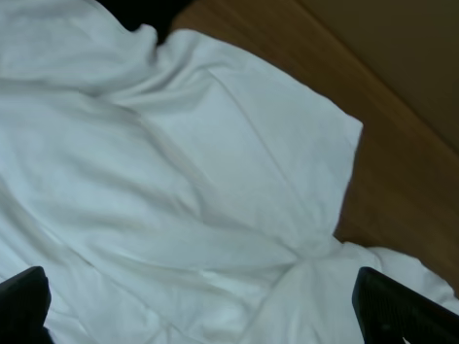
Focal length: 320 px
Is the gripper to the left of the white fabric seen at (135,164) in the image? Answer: no
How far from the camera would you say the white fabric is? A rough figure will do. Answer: 260 mm
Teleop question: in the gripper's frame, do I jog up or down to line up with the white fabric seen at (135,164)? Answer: down
